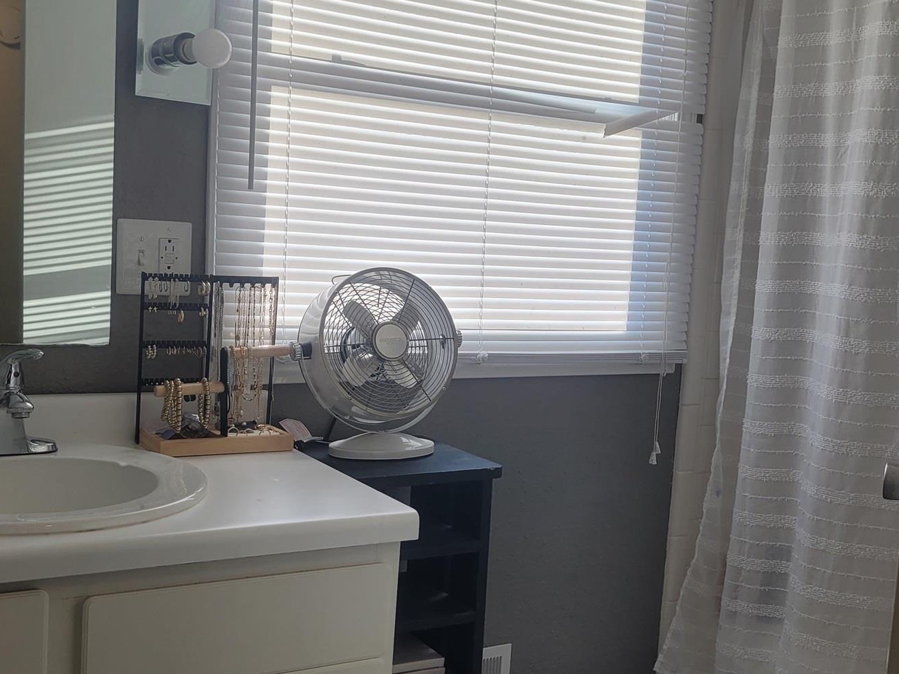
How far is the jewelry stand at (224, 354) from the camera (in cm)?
196.7
